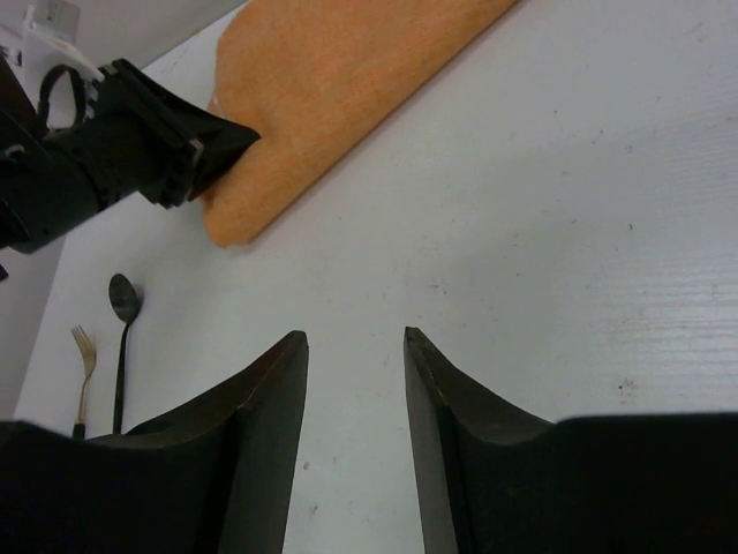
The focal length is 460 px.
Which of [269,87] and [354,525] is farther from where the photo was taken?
[269,87]

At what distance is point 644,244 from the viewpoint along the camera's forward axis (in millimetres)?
221

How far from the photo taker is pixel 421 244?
0.970 ft

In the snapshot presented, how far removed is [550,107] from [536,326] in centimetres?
13.2

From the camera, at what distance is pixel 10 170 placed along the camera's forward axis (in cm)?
25.5

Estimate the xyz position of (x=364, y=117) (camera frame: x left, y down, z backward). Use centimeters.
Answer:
(0.5, -12.0, -33.5)

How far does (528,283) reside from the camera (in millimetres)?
248

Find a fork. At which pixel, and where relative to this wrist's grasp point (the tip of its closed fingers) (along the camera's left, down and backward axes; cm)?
(81, 347), offset (33.7, 6.1, -38.4)

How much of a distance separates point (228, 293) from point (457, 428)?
35.7 cm

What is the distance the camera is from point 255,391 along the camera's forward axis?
9.3 cm

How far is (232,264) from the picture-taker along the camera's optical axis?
408mm

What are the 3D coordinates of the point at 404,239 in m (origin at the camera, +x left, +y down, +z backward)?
(-0.022, -0.027, -0.305)

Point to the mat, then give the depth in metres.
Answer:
(334, 81), 0.354 metres

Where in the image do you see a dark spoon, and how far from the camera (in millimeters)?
[121,306], 475 millimeters

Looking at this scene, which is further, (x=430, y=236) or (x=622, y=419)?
(x=430, y=236)

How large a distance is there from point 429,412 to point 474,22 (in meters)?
0.302

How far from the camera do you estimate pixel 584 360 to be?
0.222 meters

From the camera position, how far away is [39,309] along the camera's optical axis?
66.9 centimetres

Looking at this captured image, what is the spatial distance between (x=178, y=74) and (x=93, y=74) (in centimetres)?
30.4

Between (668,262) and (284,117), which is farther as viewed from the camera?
(284,117)
